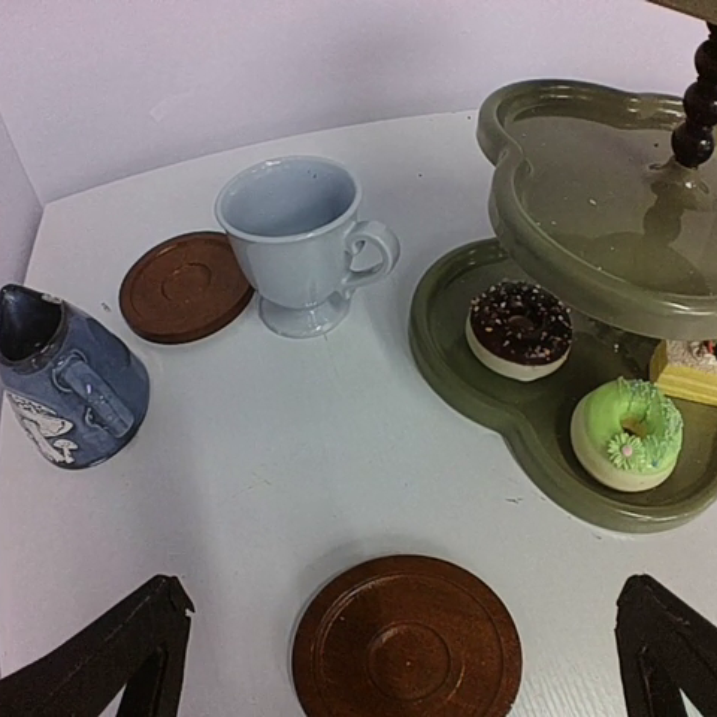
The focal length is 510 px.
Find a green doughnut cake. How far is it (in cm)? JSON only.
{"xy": [626, 424], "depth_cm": 27.5}
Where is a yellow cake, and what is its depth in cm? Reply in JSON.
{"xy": [686, 372], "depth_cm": 29.0}
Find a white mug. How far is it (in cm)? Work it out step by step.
Location: (286, 212)
Endpoints: (252, 166), (348, 307)
Apparent span = √((348 - 252)² + (307 - 166)²) = 171 px
Real span ≈ 11.3 cm
Depth = focal length · real span / apparent span = 510 · 11.3 / 171 = 33.7 cm
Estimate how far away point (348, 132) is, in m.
0.512
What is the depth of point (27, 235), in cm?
40.9
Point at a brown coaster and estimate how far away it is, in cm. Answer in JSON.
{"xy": [405, 635], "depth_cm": 21.9}
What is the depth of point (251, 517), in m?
0.262
